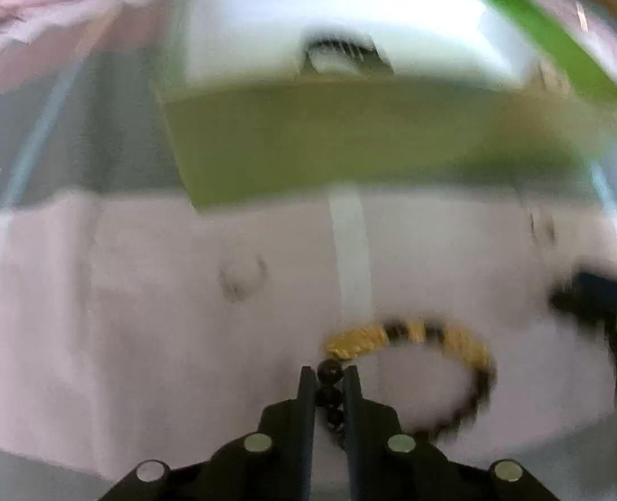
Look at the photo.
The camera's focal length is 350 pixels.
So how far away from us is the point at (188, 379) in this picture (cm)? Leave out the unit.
12.1

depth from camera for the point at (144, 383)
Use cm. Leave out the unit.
11.8

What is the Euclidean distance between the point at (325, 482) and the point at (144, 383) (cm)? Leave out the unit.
7.9

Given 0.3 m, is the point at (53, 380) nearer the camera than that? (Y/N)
Y.

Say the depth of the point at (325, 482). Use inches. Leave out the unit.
4.2

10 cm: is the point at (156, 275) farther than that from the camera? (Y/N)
Y.

